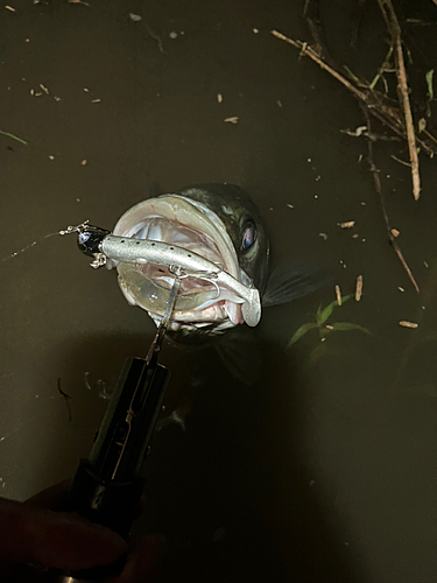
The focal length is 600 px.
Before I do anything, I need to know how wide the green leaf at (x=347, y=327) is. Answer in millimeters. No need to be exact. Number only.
8
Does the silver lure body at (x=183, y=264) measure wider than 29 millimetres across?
No.
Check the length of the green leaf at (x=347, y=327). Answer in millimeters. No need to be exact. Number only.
32
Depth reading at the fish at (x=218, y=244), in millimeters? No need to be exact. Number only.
392
